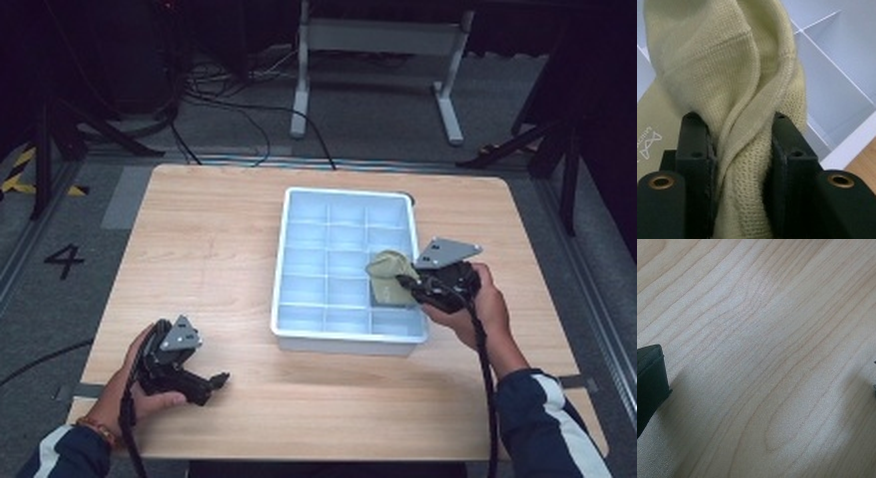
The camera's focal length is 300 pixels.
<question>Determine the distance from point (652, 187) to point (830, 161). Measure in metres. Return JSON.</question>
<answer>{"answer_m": 0.103}</answer>
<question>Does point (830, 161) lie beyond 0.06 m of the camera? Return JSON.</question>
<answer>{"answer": true}</answer>
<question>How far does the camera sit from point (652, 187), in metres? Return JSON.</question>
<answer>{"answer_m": 0.063}</answer>
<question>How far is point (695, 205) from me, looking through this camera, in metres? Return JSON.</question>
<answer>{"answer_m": 0.075}</answer>
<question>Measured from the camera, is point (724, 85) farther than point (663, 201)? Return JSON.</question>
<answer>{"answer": true}</answer>
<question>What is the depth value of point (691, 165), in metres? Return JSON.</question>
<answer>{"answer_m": 0.072}</answer>
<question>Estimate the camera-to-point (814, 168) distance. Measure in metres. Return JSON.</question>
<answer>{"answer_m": 0.076}</answer>
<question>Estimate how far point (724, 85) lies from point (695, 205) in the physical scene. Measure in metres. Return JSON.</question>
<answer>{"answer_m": 0.033}</answer>
